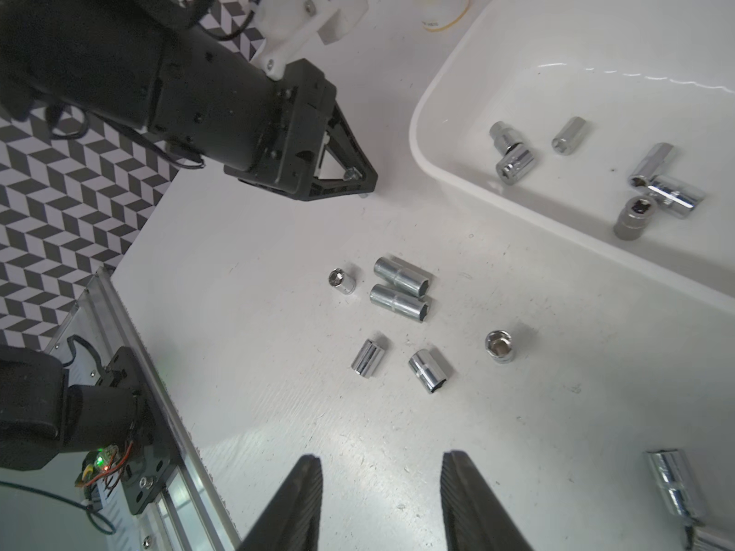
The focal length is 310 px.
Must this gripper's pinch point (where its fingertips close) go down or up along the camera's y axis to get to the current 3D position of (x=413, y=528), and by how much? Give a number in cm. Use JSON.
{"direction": "down", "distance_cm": 9.7}

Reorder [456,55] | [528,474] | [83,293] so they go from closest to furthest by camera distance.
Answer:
[528,474], [456,55], [83,293]

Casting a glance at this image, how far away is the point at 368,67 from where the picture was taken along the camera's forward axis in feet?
1.175

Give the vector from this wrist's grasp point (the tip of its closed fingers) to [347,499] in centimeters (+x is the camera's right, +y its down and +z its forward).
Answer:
(-1.5, 9.7, 12.3)

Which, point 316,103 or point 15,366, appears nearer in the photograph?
point 316,103

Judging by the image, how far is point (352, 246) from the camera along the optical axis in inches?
11.24

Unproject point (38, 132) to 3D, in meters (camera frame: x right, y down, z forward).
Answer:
(-0.435, -0.176, 0.390)

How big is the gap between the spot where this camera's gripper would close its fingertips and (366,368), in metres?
0.140

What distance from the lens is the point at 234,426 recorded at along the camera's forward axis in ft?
0.910

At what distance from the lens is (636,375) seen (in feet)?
0.585

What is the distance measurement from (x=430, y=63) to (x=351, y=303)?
0.782ft

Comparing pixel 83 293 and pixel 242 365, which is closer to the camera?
pixel 242 365

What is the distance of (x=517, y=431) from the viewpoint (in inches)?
7.53

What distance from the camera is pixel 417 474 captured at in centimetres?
20.5

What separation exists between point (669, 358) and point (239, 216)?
0.397 metres

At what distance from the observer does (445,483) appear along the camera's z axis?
0.086m

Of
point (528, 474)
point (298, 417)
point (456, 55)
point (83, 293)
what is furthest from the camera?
point (83, 293)

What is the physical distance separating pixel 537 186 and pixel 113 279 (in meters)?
0.575

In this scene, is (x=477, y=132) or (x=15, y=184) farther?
(x=15, y=184)

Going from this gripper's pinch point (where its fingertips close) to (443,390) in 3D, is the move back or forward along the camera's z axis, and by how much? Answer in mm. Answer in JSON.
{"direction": "forward", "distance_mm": 123}

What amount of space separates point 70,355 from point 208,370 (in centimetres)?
31.0

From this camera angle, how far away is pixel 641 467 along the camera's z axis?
16.5 centimetres

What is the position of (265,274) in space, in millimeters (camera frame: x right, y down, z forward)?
(-109, 0, 323)

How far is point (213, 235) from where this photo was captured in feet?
1.265

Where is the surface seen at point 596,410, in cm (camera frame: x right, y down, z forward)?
(13.0, 7.2, 18.0)

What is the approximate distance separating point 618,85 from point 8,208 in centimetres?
69.2

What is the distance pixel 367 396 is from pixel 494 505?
174 mm
